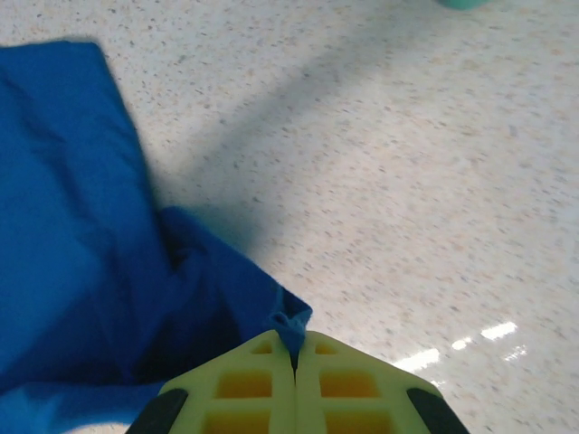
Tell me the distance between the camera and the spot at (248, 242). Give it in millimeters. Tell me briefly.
Looks like 283 mm.
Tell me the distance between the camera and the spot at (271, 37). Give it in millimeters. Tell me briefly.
Looks like 269 mm.
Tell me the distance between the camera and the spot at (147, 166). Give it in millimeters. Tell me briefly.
Looks like 295 mm.
